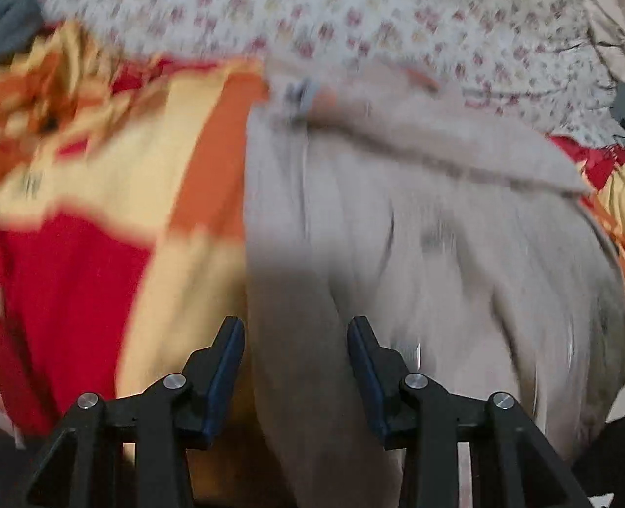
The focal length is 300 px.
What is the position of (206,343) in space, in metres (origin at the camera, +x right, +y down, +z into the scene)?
(-0.051, 0.044, 0.136)

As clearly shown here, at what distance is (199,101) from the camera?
0.926 feet

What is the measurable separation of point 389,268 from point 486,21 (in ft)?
2.165

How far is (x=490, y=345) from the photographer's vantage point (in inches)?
5.66

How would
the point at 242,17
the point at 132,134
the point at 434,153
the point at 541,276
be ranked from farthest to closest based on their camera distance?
the point at 242,17 > the point at 434,153 > the point at 132,134 > the point at 541,276

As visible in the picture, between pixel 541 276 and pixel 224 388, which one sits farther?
pixel 541 276

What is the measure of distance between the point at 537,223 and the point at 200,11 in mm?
572

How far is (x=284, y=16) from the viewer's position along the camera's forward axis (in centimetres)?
38.9

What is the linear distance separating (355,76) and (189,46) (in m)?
0.286

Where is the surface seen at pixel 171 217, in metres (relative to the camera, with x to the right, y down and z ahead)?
(-0.088, -0.023, 0.175)

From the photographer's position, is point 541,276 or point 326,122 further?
point 326,122

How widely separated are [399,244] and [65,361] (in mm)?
204

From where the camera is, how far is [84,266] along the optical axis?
0.140m

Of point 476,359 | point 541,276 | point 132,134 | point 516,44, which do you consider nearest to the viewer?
point 476,359

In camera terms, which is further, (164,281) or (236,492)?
(164,281)

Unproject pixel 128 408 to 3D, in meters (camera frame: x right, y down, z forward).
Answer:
(-0.049, 0.042, 0.063)

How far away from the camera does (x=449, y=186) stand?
0.770ft

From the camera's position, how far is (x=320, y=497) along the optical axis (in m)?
0.079

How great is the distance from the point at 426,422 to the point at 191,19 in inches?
23.04

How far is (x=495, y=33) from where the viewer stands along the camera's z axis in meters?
0.433

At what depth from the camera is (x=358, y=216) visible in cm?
18.8

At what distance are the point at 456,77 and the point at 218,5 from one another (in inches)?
17.75

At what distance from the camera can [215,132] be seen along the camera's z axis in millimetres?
242
